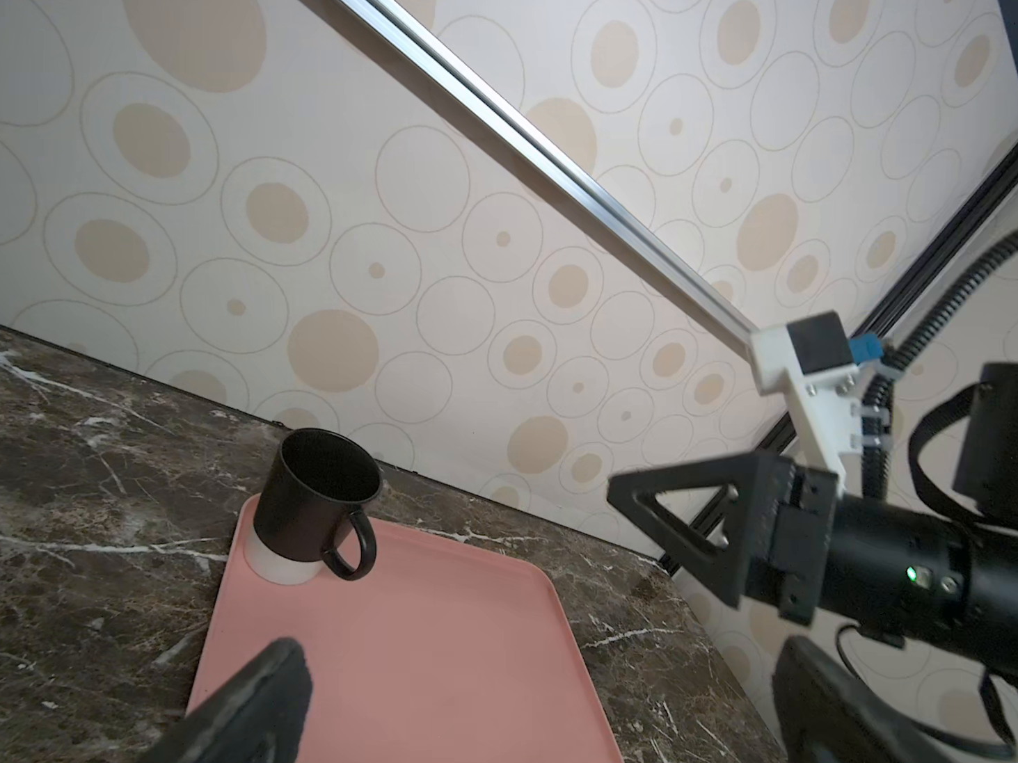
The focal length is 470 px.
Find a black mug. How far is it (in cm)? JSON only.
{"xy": [328, 474], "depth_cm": 43.2}
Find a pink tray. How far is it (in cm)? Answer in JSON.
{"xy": [457, 720], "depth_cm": 39.8}
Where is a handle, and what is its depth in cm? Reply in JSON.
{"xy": [360, 520], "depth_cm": 38.0}
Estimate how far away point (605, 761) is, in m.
0.459
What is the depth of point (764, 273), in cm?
72.6
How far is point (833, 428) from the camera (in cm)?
23.2
